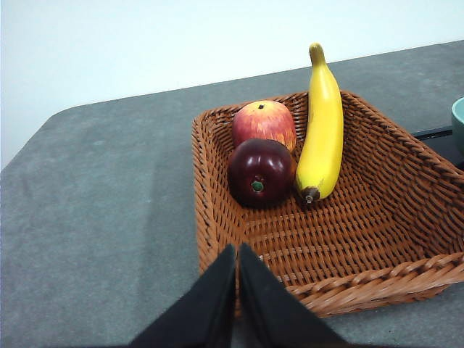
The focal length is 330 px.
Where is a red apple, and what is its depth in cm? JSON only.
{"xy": [264, 124], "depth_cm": 33.5}
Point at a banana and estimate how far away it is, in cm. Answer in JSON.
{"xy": [322, 127], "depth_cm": 33.9}
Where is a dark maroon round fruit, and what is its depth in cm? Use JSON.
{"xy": [261, 171], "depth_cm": 28.6}
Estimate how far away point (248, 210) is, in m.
0.312
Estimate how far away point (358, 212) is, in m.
0.294
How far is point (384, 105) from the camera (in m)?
0.495
